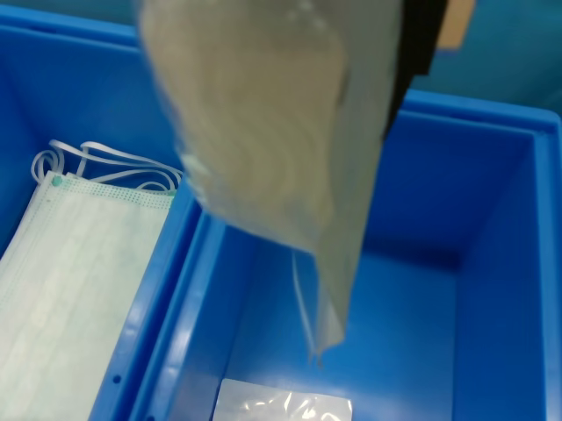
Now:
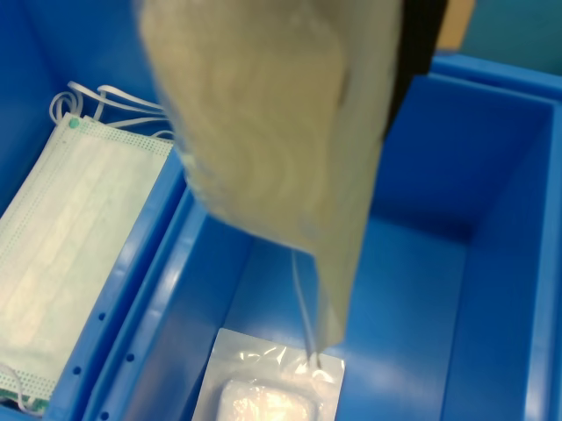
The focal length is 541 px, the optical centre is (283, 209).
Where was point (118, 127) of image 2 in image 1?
[103, 182]
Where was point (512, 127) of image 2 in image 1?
[494, 159]
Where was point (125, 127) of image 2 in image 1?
[109, 181]
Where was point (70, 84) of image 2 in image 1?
[52, 142]
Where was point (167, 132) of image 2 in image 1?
[152, 183]
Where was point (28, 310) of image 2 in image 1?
[23, 377]
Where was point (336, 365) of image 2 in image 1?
[343, 406]
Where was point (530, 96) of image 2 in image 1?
[510, 129]
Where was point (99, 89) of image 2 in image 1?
[82, 146]
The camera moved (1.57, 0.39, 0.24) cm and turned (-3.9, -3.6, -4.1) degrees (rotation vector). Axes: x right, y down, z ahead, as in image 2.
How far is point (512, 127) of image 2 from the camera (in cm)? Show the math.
Same point in image 1: (494, 159)
Lens distortion: small
Corrected for the turn = (494, 159) rotated by (3.9, 3.6, 4.1) degrees = (541, 137)
Parallax in x = 541 - 512 = 29 px
Pixels from centre = 541 - 283 = 258 px
Depth = (focal length · move right - pixels from centre · move ahead) / parallax = (541 · 1.57 - 258 · 0.24) / 29 = (849.37 - 61.92) / 29 = 787.45 / 29 = 27.2 cm
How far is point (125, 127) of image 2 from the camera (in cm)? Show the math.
Same point in image 1: (109, 181)
Lens distortion: small
Corrected for the turn = (109, 181) rotated by (3.9, 3.6, 4.1) degrees = (148, 134)
Parallax in x = 148 - 125 = 23 px
Pixels from centre = 148 - 283 = -135 px
Depth = (focal length · move right - pixels from centre · move ahead) / parallax = (541 · 1.57 - (-135) · 0.24) / 23 = (849.37 - (-32.4)) / 23 = 881.77 / 23 = 38.3 cm
